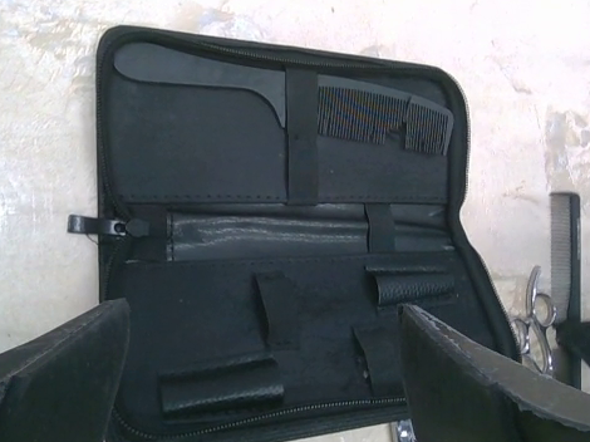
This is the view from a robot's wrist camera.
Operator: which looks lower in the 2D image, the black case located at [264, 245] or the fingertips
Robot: The fingertips
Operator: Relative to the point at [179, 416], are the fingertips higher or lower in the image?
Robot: Higher
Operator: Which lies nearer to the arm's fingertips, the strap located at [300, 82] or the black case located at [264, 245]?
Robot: The black case
